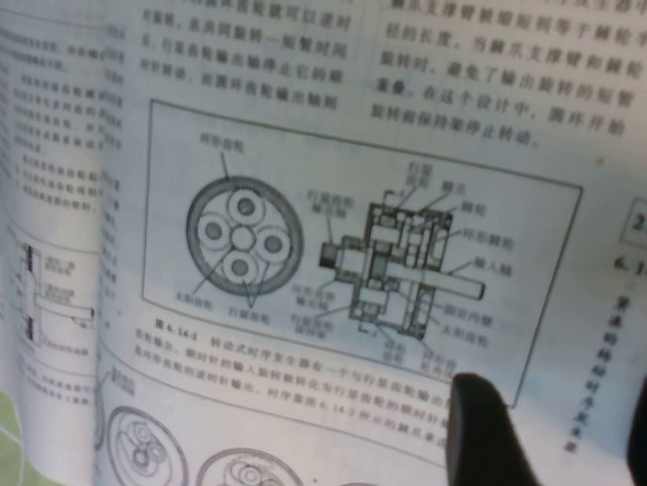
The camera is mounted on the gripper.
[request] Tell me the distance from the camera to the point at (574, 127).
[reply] 109 millimeters.
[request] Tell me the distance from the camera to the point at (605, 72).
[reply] 106 millimeters.
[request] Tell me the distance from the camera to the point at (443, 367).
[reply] 131 millimeters.
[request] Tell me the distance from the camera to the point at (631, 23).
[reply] 104 millimeters.
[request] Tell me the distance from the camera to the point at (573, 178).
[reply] 112 millimeters.
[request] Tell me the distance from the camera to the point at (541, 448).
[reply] 127 millimeters.
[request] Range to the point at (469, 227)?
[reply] 120 millimeters.
